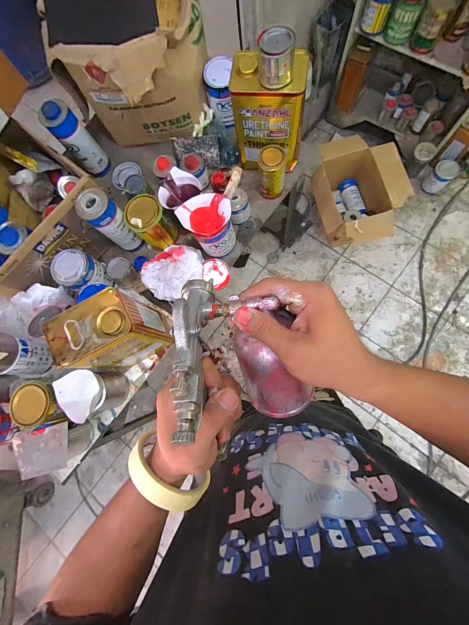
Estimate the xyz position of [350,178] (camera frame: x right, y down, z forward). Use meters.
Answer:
(0.643, -0.745, 1.451)

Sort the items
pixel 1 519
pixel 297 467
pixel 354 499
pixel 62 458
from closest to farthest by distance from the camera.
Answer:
1. pixel 354 499
2. pixel 297 467
3. pixel 62 458
4. pixel 1 519

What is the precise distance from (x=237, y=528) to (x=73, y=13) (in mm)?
1177

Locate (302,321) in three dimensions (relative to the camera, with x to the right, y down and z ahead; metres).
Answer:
(0.056, 0.007, 0.213)

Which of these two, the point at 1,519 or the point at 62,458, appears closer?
the point at 62,458

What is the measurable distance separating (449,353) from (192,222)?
4.651 feet

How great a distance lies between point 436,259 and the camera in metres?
1.40

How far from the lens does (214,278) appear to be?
0.77 metres

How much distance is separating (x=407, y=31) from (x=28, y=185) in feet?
5.03

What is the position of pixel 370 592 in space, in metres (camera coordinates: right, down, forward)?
(0.092, 0.189, 0.177)

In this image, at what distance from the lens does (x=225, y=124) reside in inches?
32.22

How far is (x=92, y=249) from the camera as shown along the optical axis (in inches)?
31.07

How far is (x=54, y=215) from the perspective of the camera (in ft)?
2.09

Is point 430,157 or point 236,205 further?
point 430,157

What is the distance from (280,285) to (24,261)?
711 mm

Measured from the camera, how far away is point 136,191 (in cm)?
80.1

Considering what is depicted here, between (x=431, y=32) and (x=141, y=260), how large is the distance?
144.8cm

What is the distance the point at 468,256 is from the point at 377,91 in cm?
103.6

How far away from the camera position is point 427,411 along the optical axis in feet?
0.74

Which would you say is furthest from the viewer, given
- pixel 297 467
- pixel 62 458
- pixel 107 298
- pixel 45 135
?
pixel 45 135

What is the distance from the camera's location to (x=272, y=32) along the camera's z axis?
1.672 feet

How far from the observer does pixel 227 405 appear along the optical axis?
8.11 inches

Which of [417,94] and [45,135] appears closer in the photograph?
[45,135]
